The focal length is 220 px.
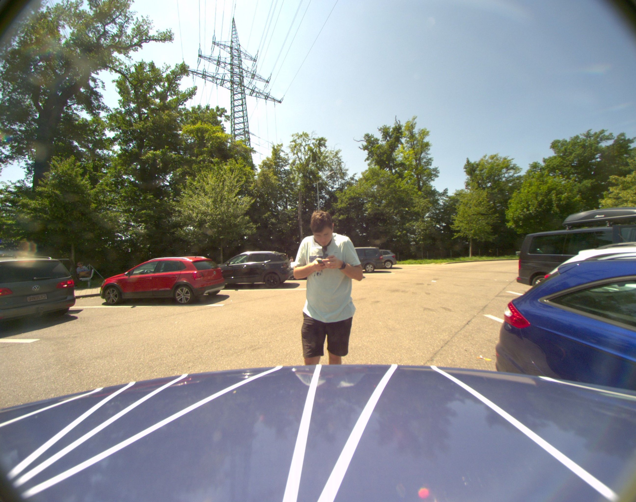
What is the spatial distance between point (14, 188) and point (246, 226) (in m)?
19.2

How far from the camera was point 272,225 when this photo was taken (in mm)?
22952

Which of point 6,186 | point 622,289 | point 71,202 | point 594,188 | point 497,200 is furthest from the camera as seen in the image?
point 594,188

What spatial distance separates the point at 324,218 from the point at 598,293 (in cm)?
2933

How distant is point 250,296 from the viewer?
27.9ft

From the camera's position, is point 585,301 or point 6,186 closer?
point 585,301

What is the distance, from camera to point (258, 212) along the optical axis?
25.8 m

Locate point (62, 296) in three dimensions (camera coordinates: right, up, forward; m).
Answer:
(-6.46, -1.07, 5.62)

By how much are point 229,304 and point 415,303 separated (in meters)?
5.92

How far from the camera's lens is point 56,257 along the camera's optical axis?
16016 mm

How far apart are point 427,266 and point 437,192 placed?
66.6 feet

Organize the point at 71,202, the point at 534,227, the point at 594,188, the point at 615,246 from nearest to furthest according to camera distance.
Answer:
the point at 615,246 → the point at 71,202 → the point at 534,227 → the point at 594,188

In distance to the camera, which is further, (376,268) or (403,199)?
(403,199)

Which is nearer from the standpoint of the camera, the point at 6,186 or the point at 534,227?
the point at 6,186

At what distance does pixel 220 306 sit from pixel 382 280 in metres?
7.90

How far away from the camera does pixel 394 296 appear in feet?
25.6

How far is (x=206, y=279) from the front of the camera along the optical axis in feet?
23.6

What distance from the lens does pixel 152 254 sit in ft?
69.1

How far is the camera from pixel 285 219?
24600 millimetres

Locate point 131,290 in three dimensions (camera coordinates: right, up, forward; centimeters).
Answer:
(-589, -115, 700)

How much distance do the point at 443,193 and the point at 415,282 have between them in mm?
34944

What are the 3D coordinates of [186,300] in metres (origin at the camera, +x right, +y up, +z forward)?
(-4.04, -1.42, 6.77)

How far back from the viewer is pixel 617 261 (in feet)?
10.3
